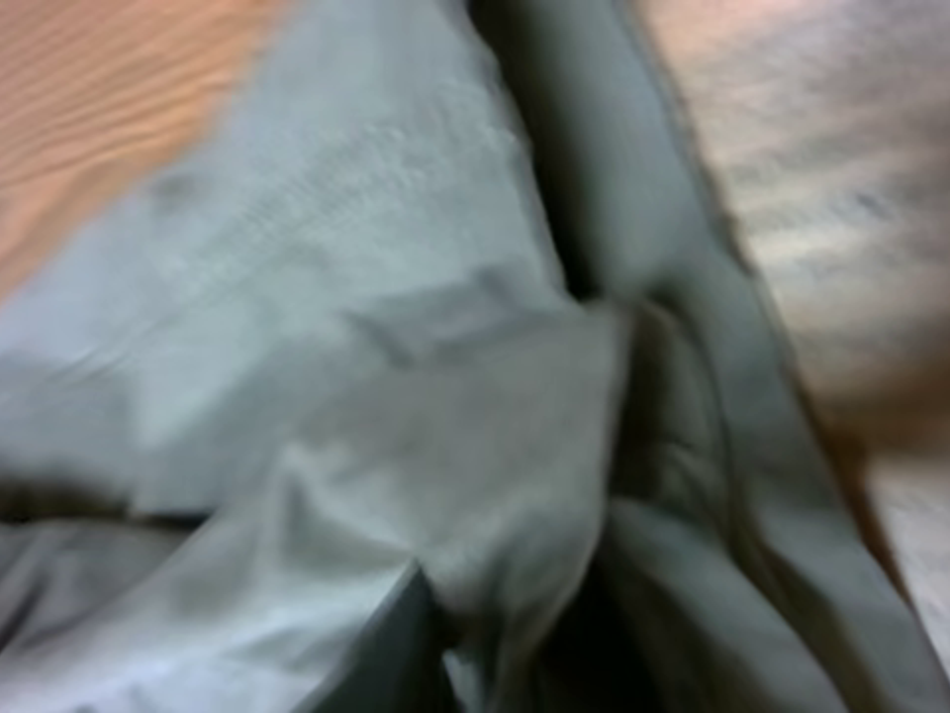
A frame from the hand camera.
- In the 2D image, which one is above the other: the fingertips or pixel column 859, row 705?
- The fingertips appear above pixel column 859, row 705 in the 2D image.
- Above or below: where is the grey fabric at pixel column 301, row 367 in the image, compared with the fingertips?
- The grey fabric at pixel column 301, row 367 appears above the fingertips in the image.
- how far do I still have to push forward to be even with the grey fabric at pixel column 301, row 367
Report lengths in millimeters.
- Something like 80mm.
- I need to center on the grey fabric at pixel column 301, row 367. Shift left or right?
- Left, judging by the image.
